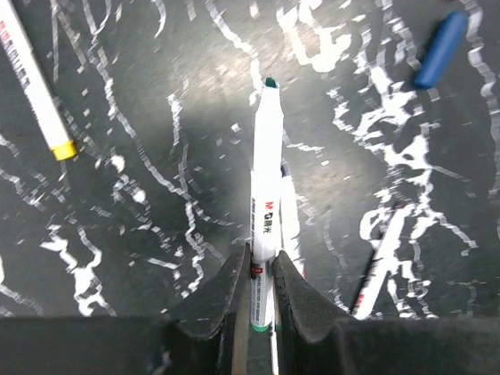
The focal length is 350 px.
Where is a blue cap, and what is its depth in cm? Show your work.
Location: (439, 50)
Edges: (430, 45), (451, 55)
Apparent span = sqrt((451 - 430)^2 + (55 - 45)^2) = 23 px
Actual span: about 1.4 cm
Depth = focal length * actual span / apparent span = 350 * 1.4 / 23 = 21.3 cm
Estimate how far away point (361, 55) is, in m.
0.20
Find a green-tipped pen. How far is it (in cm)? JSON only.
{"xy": [267, 165], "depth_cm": 10.6}
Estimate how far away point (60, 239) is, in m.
0.20
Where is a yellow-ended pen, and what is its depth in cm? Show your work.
Location: (32, 81)
Edges: (20, 81), (41, 72)
Apparent span = sqrt((41 - 20)^2 + (81 - 72)^2) = 23 px
Actual span: about 1.1 cm
Depth = focal length * actual span / apparent span = 350 * 1.1 / 23 = 16.7 cm
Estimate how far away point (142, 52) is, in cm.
18.5
